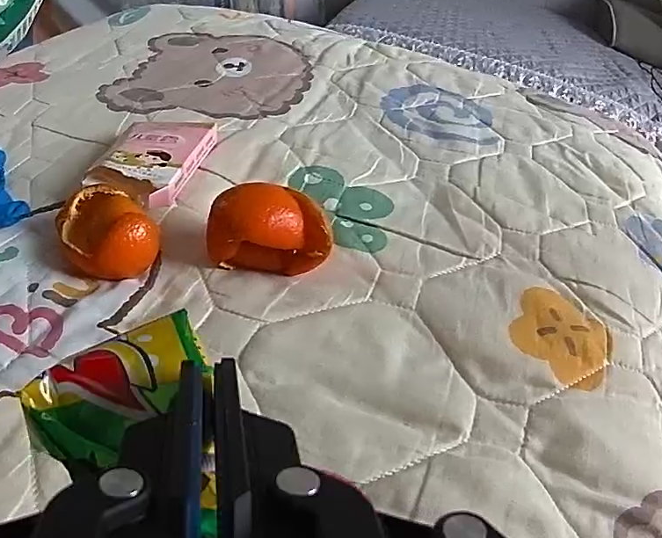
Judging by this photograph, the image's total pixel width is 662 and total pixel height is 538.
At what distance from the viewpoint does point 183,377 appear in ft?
0.37

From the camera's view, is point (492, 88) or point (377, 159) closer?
point (377, 159)

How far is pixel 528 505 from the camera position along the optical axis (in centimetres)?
19.1

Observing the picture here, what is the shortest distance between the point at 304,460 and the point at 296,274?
0.11 metres

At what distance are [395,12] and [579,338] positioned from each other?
1135 millimetres

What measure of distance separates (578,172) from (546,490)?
28.7 cm

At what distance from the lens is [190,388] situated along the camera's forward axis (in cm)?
10.8

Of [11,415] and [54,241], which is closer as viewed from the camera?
[11,415]

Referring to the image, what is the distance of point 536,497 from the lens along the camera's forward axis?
194 mm

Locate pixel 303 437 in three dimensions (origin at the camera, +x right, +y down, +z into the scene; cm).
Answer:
(-0.9, 6.7, 20.9)

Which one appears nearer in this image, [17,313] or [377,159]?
[17,313]

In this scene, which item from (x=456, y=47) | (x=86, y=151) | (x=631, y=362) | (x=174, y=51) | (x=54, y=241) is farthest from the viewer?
(x=456, y=47)

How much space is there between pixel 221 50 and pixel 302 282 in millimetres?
357

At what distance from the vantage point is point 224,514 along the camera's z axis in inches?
2.99

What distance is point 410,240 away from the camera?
1.059 ft

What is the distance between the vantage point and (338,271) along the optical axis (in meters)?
0.30

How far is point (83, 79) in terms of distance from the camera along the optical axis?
0.45 m

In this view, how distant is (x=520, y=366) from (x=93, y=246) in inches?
8.67

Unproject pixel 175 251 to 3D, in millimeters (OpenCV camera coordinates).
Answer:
(-86, -9, 292)

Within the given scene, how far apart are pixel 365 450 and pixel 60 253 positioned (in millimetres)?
195

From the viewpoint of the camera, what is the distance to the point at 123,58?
506 mm

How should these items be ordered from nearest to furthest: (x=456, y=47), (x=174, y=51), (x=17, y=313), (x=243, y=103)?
(x=17, y=313), (x=243, y=103), (x=174, y=51), (x=456, y=47)

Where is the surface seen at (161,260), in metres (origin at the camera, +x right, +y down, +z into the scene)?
(-0.092, -0.004, 0.285)
